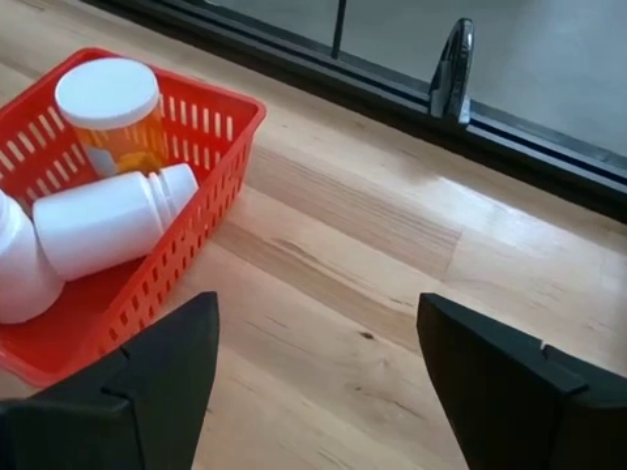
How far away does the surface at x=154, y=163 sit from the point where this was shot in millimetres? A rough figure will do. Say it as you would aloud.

Two hundred twelve millimetres.

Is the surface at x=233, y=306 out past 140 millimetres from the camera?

Yep.

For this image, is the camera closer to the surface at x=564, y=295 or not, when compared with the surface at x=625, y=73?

Yep.

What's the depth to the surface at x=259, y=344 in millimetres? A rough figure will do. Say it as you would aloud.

One hundred ninety-seven millimetres.

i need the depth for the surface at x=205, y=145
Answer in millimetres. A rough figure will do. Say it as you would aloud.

Two hundred twenty-seven millimetres.

